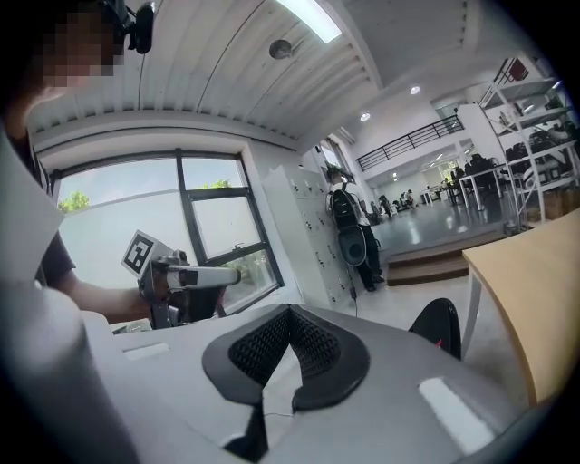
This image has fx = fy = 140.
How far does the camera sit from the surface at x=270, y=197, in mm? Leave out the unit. 1709
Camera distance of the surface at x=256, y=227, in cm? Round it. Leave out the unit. 192
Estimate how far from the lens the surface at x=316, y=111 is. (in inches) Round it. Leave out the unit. 72
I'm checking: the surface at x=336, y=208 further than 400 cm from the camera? No.
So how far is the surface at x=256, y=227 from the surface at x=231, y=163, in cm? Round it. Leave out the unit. 111
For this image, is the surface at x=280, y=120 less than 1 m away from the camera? No.
